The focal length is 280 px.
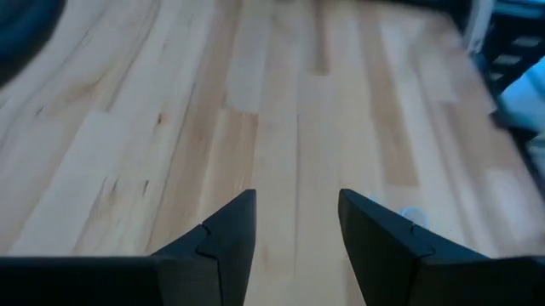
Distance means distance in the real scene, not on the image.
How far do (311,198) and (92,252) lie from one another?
0.187 metres

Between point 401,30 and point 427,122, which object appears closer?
point 427,122

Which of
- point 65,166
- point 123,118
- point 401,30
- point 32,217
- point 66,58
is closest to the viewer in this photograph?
point 32,217

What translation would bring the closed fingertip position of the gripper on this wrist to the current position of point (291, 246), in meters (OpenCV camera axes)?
(0.005, 0.059, 0.127)

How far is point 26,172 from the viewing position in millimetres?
240

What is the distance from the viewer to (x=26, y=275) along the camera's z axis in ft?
0.116

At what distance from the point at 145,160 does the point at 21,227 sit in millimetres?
104

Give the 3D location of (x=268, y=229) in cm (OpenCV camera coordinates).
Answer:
(-0.5, 6.5, 24.2)

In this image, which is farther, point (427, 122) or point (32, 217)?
point (427, 122)

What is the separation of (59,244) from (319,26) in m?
0.408

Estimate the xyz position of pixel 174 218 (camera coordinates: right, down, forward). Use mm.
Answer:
(-85, 54, 236)

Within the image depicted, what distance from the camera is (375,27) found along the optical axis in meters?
0.433

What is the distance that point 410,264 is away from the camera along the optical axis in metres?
0.060

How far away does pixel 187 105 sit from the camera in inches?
11.92

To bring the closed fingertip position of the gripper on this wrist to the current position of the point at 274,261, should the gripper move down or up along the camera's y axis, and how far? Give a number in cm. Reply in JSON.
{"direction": "down", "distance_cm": 6.9}

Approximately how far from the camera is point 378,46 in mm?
408

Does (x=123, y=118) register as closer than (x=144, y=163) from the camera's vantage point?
No

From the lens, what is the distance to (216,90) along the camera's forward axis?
1.051ft

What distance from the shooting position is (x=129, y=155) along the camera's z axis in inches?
10.30

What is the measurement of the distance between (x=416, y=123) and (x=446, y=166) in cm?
6.1

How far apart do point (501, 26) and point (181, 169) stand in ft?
1.978

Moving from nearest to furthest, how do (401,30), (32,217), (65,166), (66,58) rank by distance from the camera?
(32,217) < (65,166) < (66,58) < (401,30)

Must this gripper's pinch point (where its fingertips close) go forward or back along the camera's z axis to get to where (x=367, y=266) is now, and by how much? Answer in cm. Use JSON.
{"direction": "back", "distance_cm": 2.8}

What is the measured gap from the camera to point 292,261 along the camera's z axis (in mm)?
230

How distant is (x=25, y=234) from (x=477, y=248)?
0.390 metres

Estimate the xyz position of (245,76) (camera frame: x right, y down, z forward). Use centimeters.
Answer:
(-3.5, -9.7, 33.8)

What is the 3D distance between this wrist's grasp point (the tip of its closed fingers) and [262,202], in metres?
0.148
